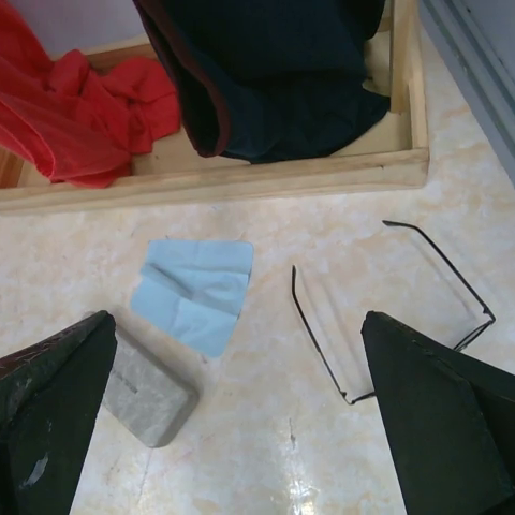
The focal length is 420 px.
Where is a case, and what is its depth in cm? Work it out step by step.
Location: (148, 392)
Opposite edges: (115, 416), (160, 362)
Apparent size = sqrt((160 - 115)^2 + (416 - 362)^2) = 70 px
Physical size: about 6.8 cm
Depth = focal length * physical size / apparent size = 420 * 6.8 / 70 = 40.8 cm
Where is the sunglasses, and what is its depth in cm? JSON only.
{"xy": [310, 332], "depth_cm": 42.8}
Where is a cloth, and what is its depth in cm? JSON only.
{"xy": [196, 290], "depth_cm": 47.7}
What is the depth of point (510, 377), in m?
0.086
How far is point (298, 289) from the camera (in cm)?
44.6
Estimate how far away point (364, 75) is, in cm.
42.7
